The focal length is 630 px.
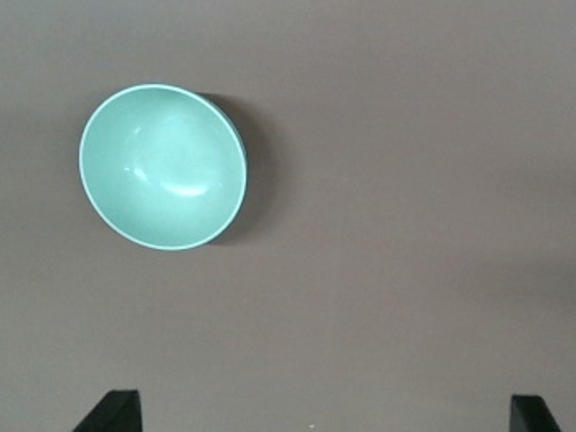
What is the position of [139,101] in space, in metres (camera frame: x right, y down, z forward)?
(-0.118, -0.094, 0.521)

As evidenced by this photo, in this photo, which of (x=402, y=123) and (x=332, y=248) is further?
(x=332, y=248)

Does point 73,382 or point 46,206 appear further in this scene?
point 73,382

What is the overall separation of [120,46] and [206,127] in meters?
0.099

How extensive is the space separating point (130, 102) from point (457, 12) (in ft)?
0.892

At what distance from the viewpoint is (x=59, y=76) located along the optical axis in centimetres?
56.1

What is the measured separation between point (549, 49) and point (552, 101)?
0.042 m

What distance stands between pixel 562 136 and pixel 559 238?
0.090m

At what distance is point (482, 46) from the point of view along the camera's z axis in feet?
1.577

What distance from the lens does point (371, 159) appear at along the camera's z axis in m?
0.529

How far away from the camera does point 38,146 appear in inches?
23.08

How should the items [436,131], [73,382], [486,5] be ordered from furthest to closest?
[73,382], [436,131], [486,5]

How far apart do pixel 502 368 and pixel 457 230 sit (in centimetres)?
14.3

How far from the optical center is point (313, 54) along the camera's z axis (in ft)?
1.675

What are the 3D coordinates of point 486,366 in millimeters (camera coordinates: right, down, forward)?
(184, 140, 570)

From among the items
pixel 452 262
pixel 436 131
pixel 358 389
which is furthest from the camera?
pixel 358 389

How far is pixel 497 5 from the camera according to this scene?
468 mm

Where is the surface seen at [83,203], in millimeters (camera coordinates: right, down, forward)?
(-183, -13, 596)

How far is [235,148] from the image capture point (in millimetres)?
541

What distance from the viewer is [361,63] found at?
50.5 cm

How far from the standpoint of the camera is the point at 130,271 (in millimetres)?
609

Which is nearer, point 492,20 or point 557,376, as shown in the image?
point 492,20

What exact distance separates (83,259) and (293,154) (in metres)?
0.227
